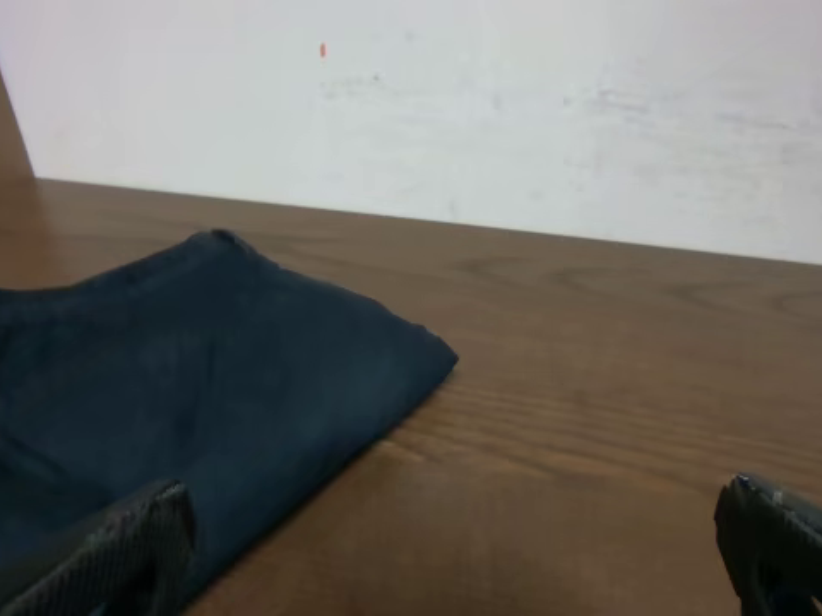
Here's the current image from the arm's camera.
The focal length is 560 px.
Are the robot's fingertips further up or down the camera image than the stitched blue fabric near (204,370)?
down
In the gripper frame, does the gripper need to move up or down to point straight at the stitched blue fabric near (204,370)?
down
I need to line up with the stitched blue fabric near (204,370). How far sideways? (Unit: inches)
left by 5.5 in
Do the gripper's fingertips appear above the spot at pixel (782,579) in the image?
yes
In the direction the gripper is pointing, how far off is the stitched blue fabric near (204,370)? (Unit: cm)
approx. 18.9 cm
